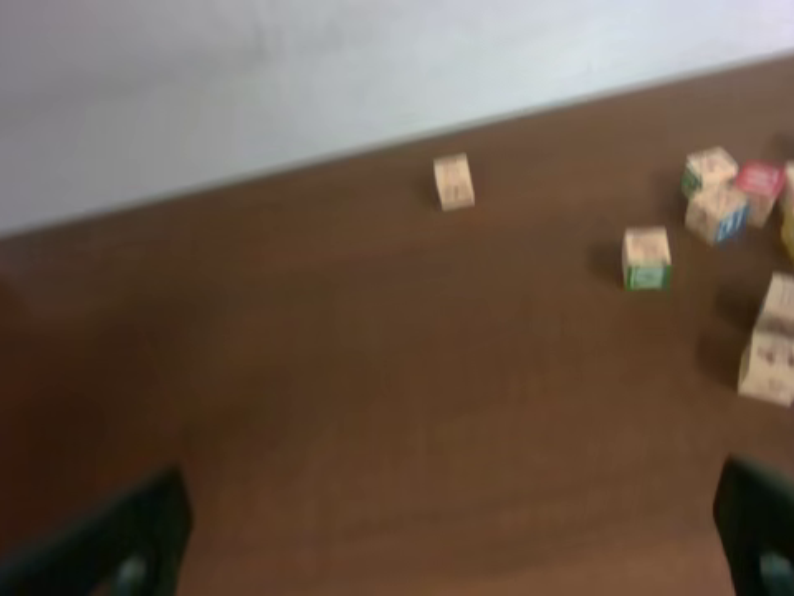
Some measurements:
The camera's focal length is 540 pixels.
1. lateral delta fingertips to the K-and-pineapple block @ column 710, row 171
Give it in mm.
202 millimetres right
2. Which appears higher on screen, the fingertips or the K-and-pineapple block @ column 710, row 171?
the K-and-pineapple block @ column 710, row 171
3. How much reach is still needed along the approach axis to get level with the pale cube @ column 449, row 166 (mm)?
419 millimetres
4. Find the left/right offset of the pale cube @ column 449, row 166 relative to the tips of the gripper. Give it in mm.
7 millimetres left
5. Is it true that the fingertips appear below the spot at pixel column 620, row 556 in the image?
no
